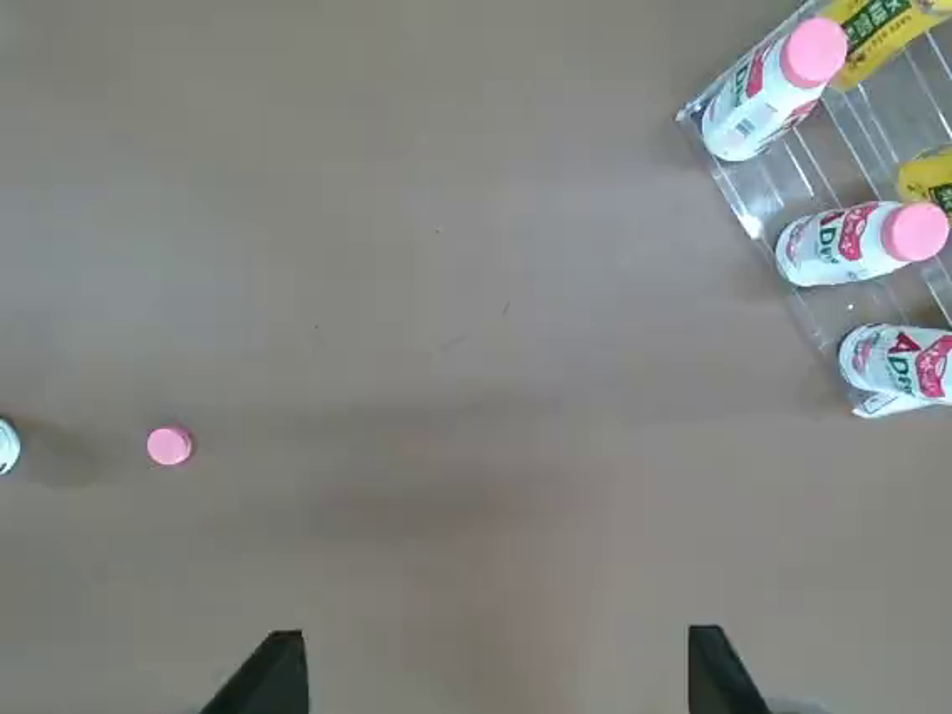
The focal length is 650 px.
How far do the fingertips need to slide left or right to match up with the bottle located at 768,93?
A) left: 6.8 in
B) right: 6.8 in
B)
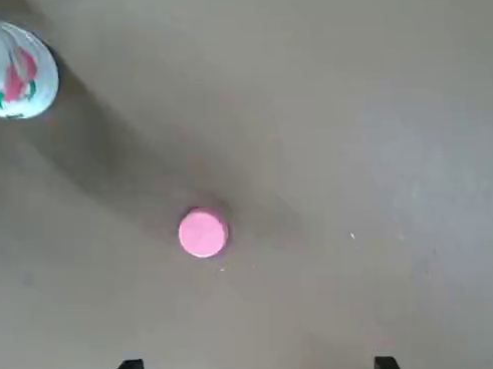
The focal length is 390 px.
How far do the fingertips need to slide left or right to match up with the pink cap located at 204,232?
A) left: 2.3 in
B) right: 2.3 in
A)
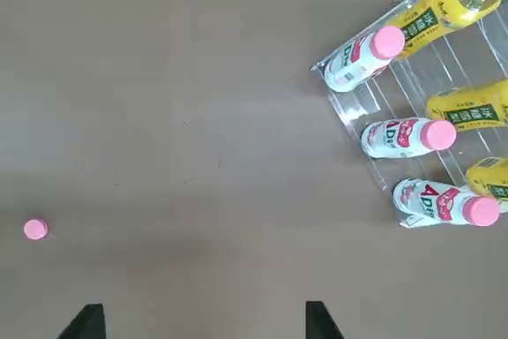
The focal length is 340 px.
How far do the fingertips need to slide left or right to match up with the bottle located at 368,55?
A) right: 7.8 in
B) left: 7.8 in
A)
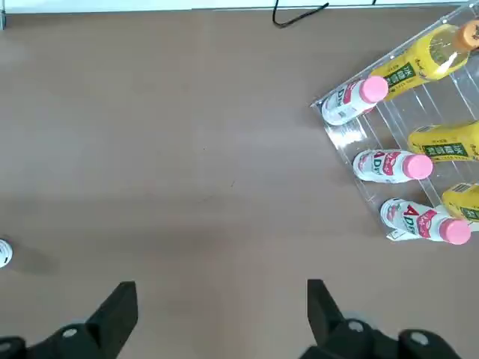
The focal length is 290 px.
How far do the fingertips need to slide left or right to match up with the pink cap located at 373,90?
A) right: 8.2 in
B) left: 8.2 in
A)
